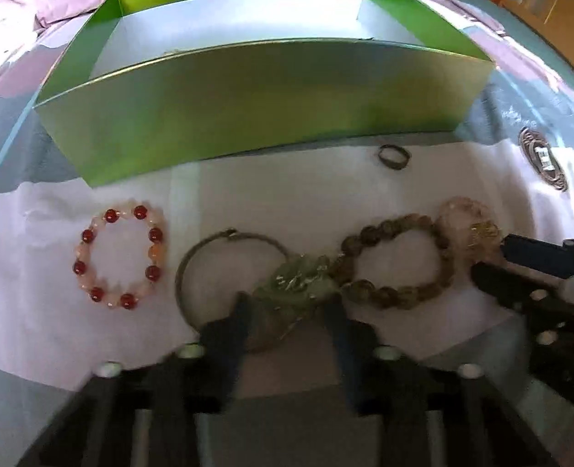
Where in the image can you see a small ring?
(394, 156)

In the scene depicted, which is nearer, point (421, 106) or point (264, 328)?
point (264, 328)

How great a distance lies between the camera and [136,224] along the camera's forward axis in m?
0.137

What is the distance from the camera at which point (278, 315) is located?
0.396 feet

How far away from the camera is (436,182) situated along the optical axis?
16.5cm

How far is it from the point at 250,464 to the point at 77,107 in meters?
0.178

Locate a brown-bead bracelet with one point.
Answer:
(397,263)

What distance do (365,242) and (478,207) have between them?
0.094m

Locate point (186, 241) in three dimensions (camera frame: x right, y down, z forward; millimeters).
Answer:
(-51, 4, 136)

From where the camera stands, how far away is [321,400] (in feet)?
0.355

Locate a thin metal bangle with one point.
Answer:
(206, 268)

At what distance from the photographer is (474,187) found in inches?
6.56

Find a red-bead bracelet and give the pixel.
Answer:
(119, 253)

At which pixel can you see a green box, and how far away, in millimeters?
(260, 103), 130 millimeters

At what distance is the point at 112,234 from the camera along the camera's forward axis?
13.3 cm

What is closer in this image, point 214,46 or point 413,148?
point 214,46

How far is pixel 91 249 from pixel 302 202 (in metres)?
0.121

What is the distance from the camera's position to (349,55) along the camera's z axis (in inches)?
4.43

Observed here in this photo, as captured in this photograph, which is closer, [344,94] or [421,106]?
[344,94]

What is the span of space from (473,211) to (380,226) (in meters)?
0.076

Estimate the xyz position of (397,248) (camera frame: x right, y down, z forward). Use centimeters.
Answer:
(5.9, 0.8, 14.3)

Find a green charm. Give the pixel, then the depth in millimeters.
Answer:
(301, 281), 125 millimeters

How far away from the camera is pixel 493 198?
16.5 centimetres
